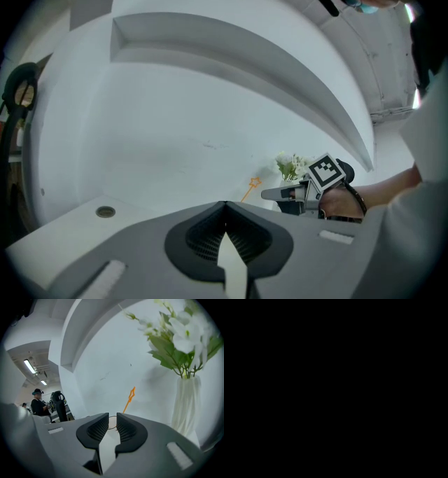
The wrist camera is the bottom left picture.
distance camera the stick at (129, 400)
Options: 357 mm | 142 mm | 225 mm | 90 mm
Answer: 225 mm
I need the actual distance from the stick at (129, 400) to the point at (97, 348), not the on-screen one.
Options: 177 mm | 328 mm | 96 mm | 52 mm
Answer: 328 mm
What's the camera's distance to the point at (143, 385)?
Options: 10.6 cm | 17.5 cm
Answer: 17.5 cm
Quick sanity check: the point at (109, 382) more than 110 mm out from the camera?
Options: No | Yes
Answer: Yes
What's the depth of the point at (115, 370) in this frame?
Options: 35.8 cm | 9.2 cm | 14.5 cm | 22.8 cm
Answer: 22.8 cm
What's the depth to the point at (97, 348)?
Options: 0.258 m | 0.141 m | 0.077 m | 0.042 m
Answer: 0.258 m
